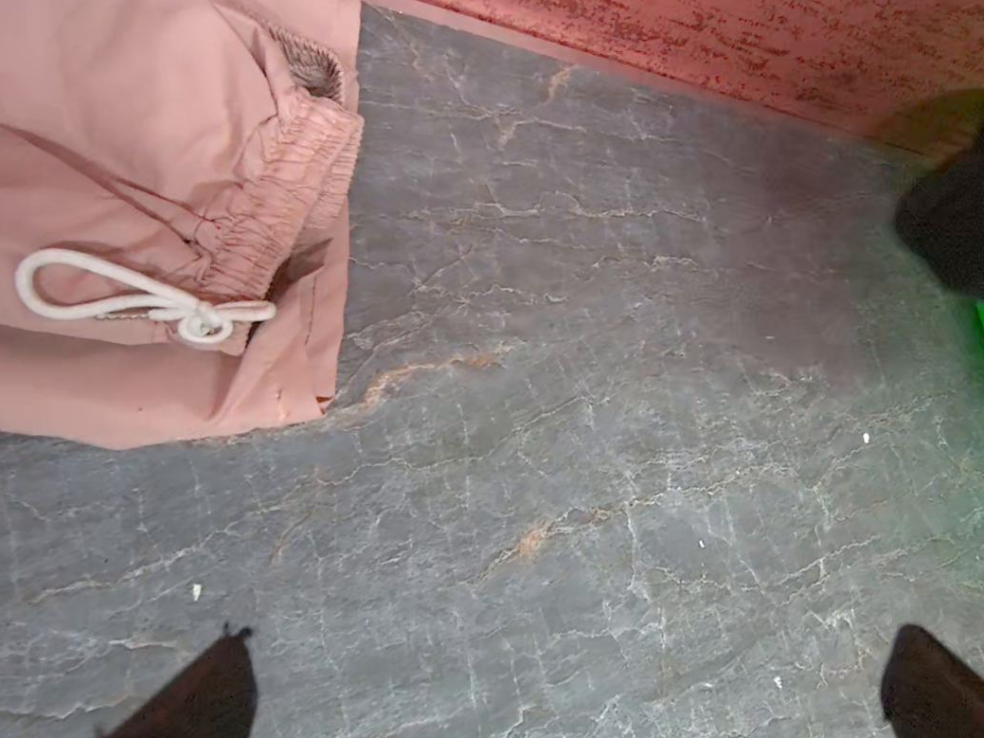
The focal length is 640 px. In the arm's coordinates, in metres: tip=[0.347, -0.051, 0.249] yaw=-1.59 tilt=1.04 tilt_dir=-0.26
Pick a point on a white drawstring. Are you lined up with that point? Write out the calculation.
White drawstring: pixel (164, 303)
Where the gripper would land if lowered vertically: (359, 692)
Offset right in the picture ~ -0.108 m
Offset up in the picture ~ 0.135 m
Picture right, in the arm's axes = (cos(yaw), sin(yaw)) = (cos(-1.59), sin(-1.59)) = (-0.019, -1.000)
Picture up, in the arm's axes = (-sin(yaw), cos(yaw)) = (1.000, -0.019)
Move = offset right * picture right + offset up * picture up = -0.108 * (-0.019, -1.000) + 0.135 * (1.000, -0.019) = (0.137, 0.105) m
Target = tip + move = (0.347, -0.051) + (0.137, 0.105) = (0.484, 0.054) m
Distance to move = sqrt(0.137**2 + 0.105**2) = 0.173 m
Lined up (within 0.02 m)? 0.173 >= 0.02, so no
